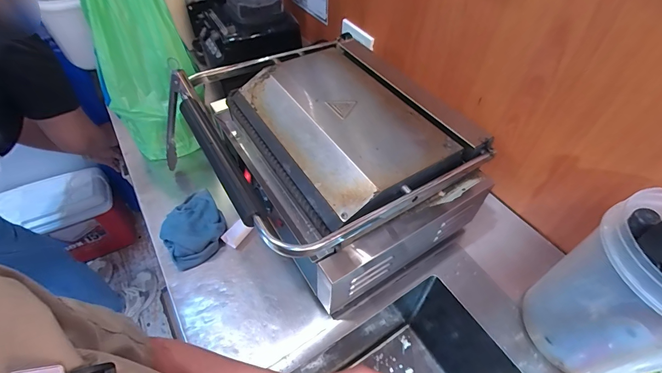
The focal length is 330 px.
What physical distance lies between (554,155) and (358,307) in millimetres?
397

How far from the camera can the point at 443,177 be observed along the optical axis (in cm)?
44.4

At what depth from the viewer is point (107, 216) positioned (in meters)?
1.315

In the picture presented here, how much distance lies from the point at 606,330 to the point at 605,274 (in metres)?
0.068

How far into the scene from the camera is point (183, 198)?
62.4 centimetres

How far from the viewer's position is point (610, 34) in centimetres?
40.2

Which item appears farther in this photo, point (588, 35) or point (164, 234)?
point (164, 234)

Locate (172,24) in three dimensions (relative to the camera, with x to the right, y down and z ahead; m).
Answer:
(-0.276, -0.281, 0.570)

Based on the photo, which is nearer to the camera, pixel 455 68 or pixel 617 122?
pixel 617 122

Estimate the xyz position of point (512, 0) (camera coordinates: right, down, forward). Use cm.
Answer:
(26.8, -27.5, 48.5)

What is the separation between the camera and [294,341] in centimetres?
47.8

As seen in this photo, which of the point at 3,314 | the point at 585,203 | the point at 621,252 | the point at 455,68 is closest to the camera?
the point at 3,314

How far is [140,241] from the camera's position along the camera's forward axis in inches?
59.40

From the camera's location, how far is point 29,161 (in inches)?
42.37

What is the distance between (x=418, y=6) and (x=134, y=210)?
5.012ft

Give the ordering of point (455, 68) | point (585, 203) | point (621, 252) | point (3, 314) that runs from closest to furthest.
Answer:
point (3, 314), point (621, 252), point (585, 203), point (455, 68)

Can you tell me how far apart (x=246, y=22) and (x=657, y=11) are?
2.273 ft

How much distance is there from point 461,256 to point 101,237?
56.14 inches

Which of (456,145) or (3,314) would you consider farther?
(456,145)

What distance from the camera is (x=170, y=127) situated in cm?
61.2

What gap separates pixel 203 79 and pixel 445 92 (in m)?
0.463

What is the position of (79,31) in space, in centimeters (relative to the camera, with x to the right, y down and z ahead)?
(-62.0, -38.2, 80.9)

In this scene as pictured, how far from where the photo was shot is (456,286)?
534mm
